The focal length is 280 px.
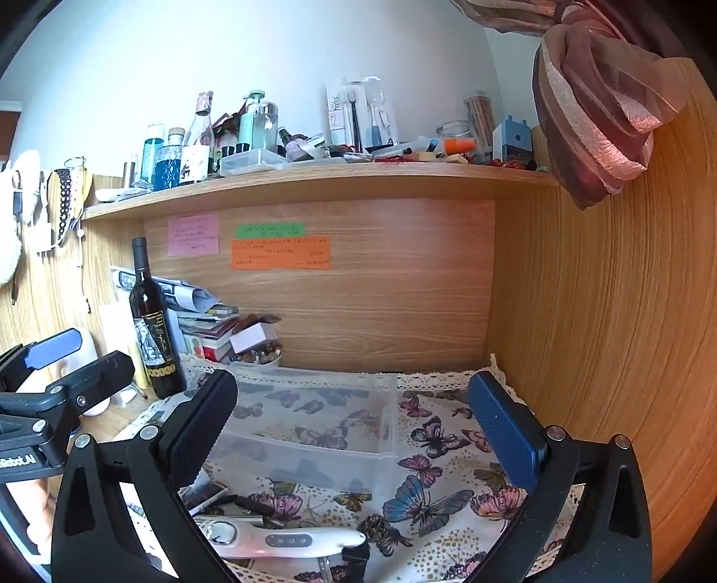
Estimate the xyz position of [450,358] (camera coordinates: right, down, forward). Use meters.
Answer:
(0.202, 0.125, 0.534)

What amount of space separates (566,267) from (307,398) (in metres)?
0.42

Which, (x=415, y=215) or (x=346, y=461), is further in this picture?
(x=415, y=215)

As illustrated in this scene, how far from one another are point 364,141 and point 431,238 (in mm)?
212

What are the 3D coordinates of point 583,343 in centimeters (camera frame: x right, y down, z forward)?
(24.8, 4.9, 21.6)

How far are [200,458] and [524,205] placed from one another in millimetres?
453

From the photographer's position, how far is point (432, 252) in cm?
49.0

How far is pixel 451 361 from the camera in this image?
1.755ft

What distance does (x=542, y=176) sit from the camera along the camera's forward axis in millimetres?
246

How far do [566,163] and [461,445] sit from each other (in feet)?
1.11

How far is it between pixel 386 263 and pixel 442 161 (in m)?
0.26

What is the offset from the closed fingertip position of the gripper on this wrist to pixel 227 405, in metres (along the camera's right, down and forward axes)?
(-0.049, 0.005, -0.037)

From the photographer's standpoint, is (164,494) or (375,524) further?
(375,524)

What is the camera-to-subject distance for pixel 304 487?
25.6cm

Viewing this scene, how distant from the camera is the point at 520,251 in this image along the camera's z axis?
366 mm

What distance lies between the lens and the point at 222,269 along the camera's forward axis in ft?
1.75

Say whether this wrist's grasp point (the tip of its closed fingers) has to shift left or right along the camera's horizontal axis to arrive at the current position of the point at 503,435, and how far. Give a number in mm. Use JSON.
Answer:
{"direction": "right", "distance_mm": 49}

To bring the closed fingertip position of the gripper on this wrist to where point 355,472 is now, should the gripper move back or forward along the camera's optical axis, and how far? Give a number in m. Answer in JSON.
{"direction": "forward", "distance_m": 0.109}

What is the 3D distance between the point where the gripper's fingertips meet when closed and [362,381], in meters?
0.36

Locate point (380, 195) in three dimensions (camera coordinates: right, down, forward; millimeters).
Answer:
(46, -165, 427)

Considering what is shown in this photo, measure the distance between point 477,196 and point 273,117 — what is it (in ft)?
1.19

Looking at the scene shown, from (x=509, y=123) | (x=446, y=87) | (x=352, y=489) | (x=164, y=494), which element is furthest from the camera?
(x=446, y=87)

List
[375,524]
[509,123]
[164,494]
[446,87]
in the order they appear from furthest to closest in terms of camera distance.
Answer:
[446,87], [509,123], [375,524], [164,494]

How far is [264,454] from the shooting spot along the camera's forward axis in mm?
249

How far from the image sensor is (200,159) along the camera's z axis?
1.023 feet

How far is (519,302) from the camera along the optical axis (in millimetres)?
378

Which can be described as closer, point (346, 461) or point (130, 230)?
point (346, 461)
